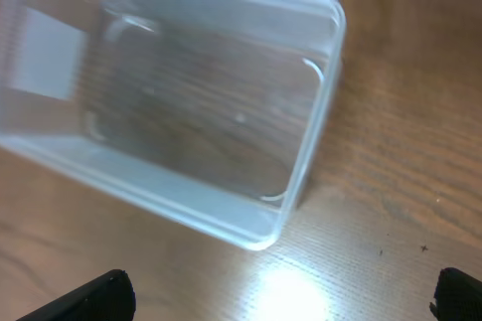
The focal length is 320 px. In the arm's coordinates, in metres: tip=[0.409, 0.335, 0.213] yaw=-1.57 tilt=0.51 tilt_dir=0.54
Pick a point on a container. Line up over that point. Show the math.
Container: at (160, 95)
Going straight down, the gripper lands at: (344, 214)
Gap right in the picture ≈ -0.203 m
Gap up in the picture ≈ 0.127 m
Picture right, in the arm's axes = (cos(yaw), sin(yaw)) = (cos(-1.57), sin(-1.57)) = (0.001, -1.000)
Picture up, in the arm's axes = (-sin(yaw), cos(yaw)) = (1.000, 0.001)
Move = gap right · picture right + gap up · picture up = -0.203 · (0.001, -1.000) + 0.127 · (1.000, 0.001) = (0.127, 0.203) m
Target = tip + move = (0.409, 0.335) + (0.127, 0.203) = (0.536, 0.538) m
Distance to move = √(0.127² + 0.203²) = 0.239 m
Lined up already (within 0.02 m)? 0.239 ≥ 0.02, so no
